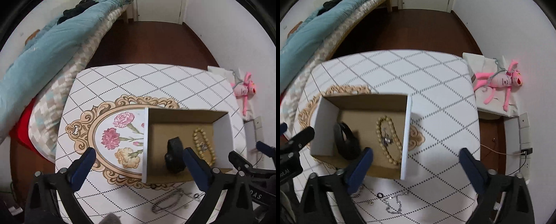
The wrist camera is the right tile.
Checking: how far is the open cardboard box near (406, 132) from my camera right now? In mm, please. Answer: 142
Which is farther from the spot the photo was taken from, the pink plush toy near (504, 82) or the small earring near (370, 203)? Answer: pink plush toy
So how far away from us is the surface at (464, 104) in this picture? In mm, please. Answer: 238
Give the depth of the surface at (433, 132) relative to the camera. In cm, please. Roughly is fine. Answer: 22
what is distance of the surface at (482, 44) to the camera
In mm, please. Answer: 795
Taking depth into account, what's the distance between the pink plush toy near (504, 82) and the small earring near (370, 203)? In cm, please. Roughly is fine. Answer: 79
